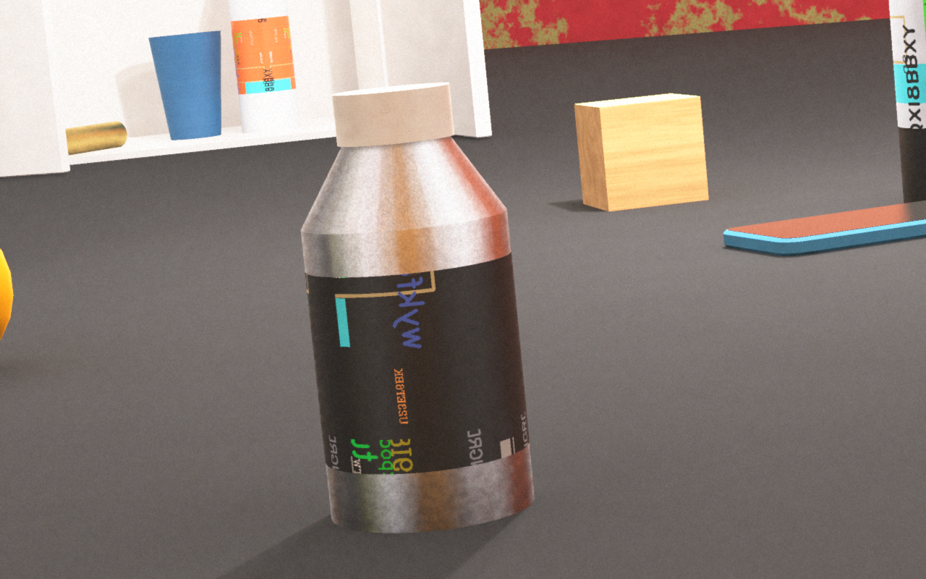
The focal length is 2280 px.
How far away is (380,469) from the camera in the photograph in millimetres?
568

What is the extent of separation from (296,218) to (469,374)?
0.88 m

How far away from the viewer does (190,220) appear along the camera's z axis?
148.8 cm

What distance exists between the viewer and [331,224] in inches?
22.27

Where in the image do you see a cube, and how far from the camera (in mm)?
(642, 151), 1286 mm

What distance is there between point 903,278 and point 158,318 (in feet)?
1.08

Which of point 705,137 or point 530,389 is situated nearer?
point 530,389

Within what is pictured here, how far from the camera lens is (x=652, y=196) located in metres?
1.29

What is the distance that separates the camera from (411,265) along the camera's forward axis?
0.56 m

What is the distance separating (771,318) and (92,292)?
0.42m

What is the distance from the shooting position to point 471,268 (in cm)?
56.4

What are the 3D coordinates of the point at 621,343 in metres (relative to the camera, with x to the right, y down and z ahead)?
(0.057, 0.020, 0.826)

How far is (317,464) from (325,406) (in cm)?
8.7

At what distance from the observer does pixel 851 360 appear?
745mm

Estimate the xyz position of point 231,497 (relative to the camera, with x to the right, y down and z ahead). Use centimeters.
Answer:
(-6.4, 5.7, 63.0)

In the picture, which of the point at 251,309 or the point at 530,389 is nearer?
the point at 530,389

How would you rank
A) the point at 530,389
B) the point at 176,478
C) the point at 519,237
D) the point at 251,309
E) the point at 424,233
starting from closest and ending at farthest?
1. the point at 424,233
2. the point at 176,478
3. the point at 530,389
4. the point at 251,309
5. the point at 519,237

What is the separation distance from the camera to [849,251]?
1.02 meters
